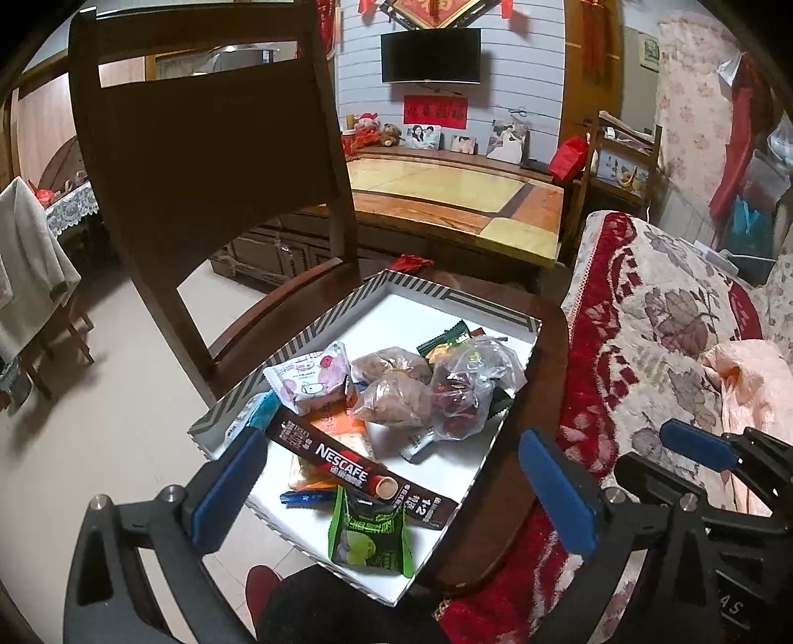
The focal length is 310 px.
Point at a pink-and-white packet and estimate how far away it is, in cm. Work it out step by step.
Location: (310, 379)
Edges: (276, 395), (350, 366)
Size in pixels = sqrt((350 - 276)**2 + (395 - 366)**2) = 79 px
True size ~ 6.5 cm
Depth = focal length * true size / size in pixels = 310 * 6.5 / 79 = 25.5 cm
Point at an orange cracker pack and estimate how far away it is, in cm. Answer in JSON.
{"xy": [342, 429], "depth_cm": 22.4}
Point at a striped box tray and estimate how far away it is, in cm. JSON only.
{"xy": [317, 327], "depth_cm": 33.8}
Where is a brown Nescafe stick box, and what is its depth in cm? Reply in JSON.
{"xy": [357, 471], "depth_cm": 19.1}
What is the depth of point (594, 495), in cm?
6.4
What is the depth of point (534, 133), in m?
1.425
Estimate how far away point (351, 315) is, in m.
0.381
